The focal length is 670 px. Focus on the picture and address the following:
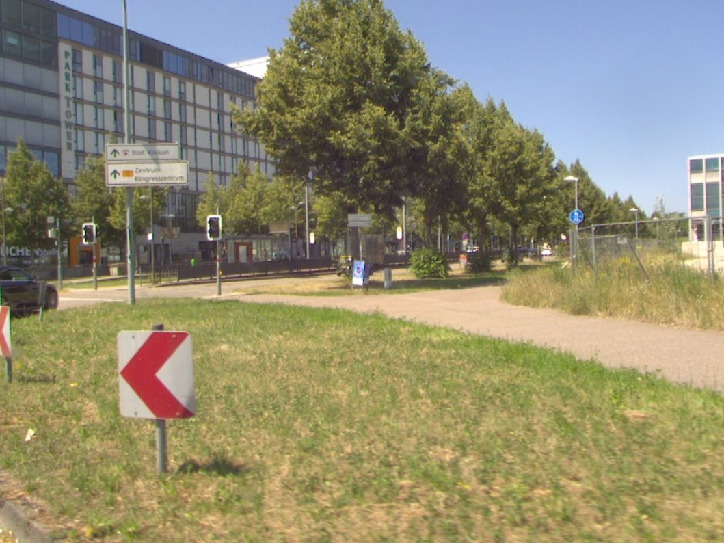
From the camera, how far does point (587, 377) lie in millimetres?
7304

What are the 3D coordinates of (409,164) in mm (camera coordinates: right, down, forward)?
(2021, -4386, 28516)

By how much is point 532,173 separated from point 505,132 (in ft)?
11.1

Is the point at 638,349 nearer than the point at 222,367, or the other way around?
the point at 222,367

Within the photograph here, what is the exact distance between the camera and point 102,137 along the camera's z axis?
79028 millimetres

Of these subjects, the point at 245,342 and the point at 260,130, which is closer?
the point at 245,342

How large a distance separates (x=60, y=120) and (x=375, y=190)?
59.5 m

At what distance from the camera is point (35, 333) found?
11.5 meters

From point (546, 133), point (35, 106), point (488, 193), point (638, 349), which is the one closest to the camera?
point (638, 349)

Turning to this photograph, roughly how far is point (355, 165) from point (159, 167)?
9530 mm

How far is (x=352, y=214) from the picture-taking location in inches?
1204

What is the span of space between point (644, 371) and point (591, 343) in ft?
7.50

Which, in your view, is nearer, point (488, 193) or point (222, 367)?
point (222, 367)

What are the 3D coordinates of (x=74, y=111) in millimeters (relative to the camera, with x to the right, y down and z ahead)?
(-32474, -17372, 74862)

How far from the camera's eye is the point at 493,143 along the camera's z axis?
47.2 metres

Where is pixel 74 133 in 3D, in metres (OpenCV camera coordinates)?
(-32.47, -15.09, 74.97)

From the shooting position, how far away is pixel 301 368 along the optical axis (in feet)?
27.2

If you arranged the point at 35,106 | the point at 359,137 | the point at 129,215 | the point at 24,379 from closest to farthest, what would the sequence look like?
the point at 24,379, the point at 359,137, the point at 129,215, the point at 35,106

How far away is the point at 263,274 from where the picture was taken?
4459 centimetres

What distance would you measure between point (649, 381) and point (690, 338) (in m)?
4.49

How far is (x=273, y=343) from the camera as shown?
10.7 metres

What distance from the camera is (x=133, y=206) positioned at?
162ft

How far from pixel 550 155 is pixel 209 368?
50931mm
